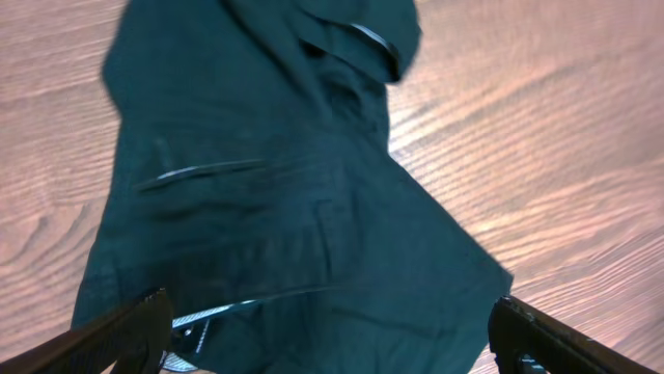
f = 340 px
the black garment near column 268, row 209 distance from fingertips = 19cm
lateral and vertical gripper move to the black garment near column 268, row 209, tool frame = left: 5cm; down: 7cm
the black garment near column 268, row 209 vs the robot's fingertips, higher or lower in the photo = higher
